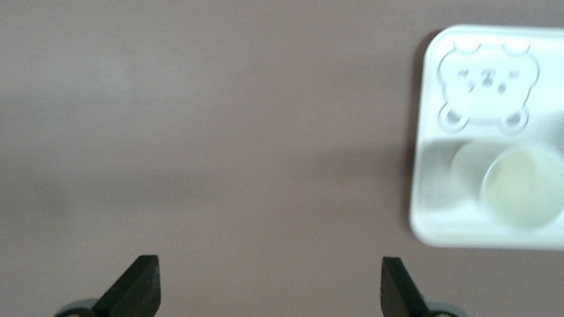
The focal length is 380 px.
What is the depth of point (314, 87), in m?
0.378
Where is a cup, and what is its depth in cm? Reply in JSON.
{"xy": [520, 183], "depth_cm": 34.7}
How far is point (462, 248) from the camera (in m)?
0.407
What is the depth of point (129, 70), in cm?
37.3
